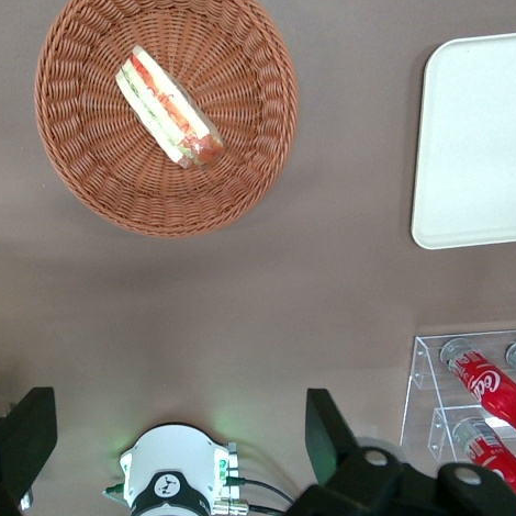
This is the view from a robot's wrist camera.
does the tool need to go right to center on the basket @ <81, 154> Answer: Nope.
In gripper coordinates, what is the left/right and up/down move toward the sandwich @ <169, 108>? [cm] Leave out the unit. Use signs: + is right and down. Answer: [-3.3, -15.7]
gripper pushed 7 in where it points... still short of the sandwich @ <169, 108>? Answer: Yep.
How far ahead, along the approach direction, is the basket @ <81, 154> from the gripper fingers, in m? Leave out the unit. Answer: 0.382
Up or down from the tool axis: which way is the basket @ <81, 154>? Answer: up
